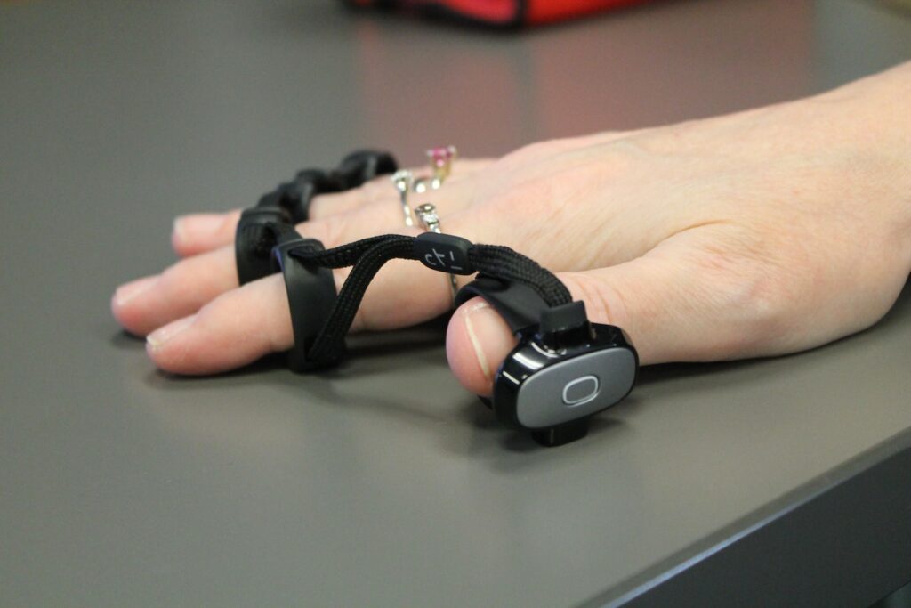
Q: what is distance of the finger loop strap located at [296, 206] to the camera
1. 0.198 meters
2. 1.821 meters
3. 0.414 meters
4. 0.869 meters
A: 3. 0.414 meters
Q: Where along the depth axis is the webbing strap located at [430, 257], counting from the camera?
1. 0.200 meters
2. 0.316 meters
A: 2. 0.316 meters
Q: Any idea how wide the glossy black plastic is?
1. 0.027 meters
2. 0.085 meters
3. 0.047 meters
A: 1. 0.027 meters
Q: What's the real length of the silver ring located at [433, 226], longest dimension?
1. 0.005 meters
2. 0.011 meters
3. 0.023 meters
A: 3. 0.023 meters
